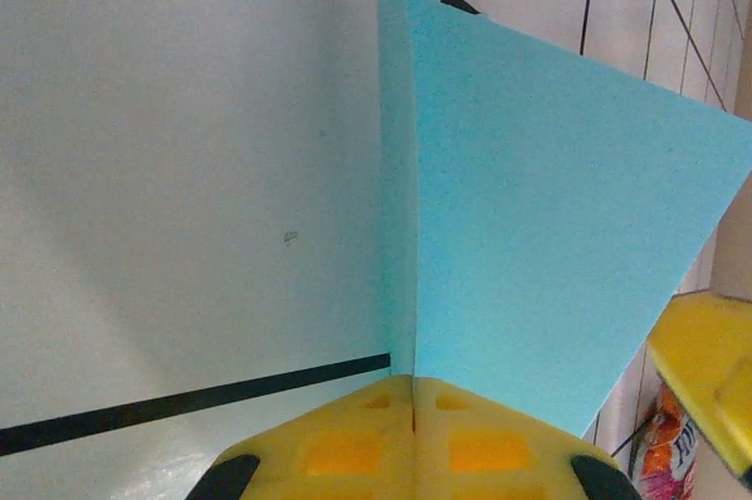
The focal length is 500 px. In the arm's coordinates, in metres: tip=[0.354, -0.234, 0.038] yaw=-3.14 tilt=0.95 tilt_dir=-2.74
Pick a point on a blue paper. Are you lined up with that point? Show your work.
Blue paper: at (571, 184)
Where the gripper would land if lowered vertically: (308, 364)
Offset right in the image ≈ 0.073 m
Offset up in the image ≈ 0.038 m
Image right, in the arm's axes = (cos(yaw), sin(yaw)) = (cos(-3.14), sin(-3.14)) = (-1.000, -0.002)
Image up, in the arm's axes = (-sin(yaw), cos(yaw)) = (0.002, -1.000)
Move = offset right × image right + offset up × image up = 0.073 × (-1.000, -0.002) + 0.038 × (0.002, -1.000) = (-0.073, -0.038) m
Goal = tip + move = (0.354, -0.234) + (-0.073, -0.038) = (0.281, -0.272) m
Length of the move = √((-0.073)² + (-0.038)²) = 0.082 m
Lined up (within 0.02 m)? 0.082 ≥ 0.02, so no
